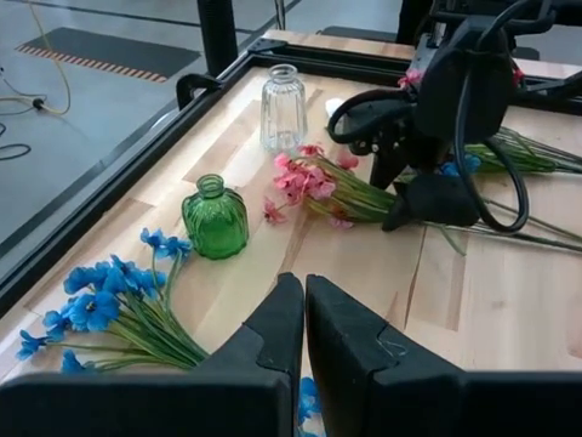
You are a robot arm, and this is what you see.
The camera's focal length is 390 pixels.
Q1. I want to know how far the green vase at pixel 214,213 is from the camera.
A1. The green vase at pixel 214,213 sits 39.2 cm from the camera.

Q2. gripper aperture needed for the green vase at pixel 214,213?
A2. The breadth of the green vase at pixel 214,213 is about 6.3 cm.

